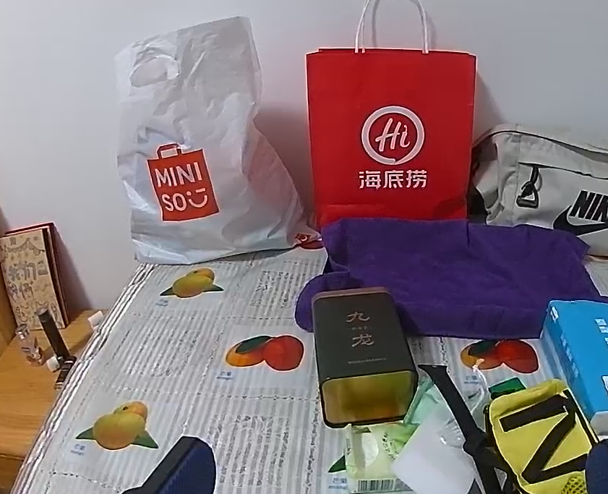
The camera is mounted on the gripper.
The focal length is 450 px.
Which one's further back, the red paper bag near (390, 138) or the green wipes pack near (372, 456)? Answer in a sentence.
Of the red paper bag near (390, 138) and the green wipes pack near (372, 456), the more remote from the camera is the red paper bag.
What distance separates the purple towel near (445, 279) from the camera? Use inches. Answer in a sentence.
Seen from the camera, the purple towel near (445, 279) lies at a depth of 21.4 in.
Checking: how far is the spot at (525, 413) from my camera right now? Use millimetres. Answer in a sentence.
The z-distance from the camera to the spot at (525, 413) is 277 mm.
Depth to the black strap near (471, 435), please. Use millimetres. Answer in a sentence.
In camera coordinates, the black strap near (471, 435) has a depth of 269 mm.
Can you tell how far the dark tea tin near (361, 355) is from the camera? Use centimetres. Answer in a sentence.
The dark tea tin near (361, 355) has a depth from the camera of 35.2 cm.
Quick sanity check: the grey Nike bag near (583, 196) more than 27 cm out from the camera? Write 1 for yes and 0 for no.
1
